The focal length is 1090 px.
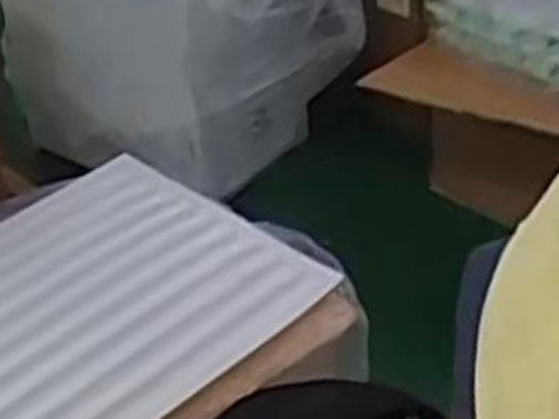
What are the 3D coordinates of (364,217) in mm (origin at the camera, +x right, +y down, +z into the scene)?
(160, 15, 2094)

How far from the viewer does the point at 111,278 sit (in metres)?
1.02

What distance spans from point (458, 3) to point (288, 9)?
270 millimetres

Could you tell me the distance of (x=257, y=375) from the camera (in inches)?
37.13

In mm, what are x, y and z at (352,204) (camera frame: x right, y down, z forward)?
(138, -10, 2090)

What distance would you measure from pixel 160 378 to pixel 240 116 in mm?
1029

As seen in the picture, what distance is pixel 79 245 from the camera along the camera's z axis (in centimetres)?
105.8

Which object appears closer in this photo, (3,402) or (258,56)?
(3,402)

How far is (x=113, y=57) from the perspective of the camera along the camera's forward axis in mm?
1828

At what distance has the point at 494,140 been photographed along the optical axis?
5.740 feet

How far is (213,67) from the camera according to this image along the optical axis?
184.8cm

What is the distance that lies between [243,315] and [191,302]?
52 mm

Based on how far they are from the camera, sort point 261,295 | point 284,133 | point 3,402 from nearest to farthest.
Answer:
1. point 3,402
2. point 261,295
3. point 284,133

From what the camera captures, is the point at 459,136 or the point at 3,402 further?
the point at 459,136

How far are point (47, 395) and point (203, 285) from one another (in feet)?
0.62

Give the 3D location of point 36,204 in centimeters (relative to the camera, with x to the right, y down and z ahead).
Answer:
(-25.7, -0.5, 113.4)

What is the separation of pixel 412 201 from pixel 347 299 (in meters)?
1.11

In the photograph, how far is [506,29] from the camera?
160.6 centimetres

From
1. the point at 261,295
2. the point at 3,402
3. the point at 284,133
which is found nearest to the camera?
the point at 3,402

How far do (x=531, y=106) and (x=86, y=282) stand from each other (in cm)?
76.7

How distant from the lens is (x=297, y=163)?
80.88 inches

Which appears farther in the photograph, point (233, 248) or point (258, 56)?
point (258, 56)

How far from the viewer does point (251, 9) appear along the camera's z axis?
1.74 metres
